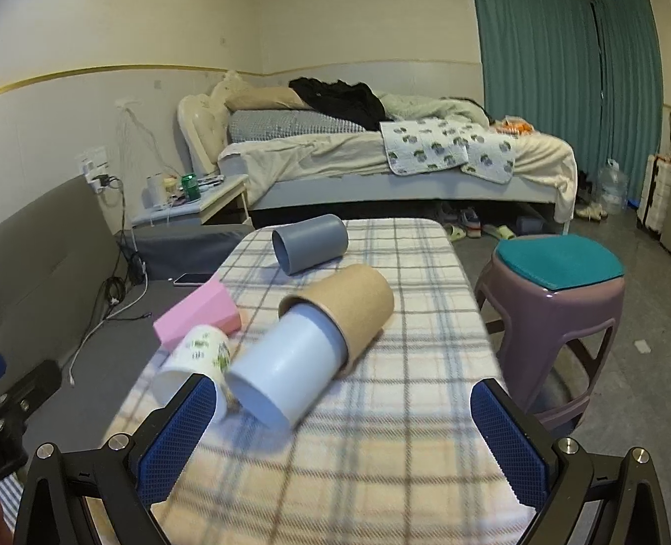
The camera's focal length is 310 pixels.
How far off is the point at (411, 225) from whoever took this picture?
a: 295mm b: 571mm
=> b
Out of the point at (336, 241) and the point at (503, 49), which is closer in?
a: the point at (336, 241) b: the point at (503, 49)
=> a
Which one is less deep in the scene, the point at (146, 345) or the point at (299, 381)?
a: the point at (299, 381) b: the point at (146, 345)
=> a
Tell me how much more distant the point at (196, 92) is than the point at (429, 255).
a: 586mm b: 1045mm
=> b
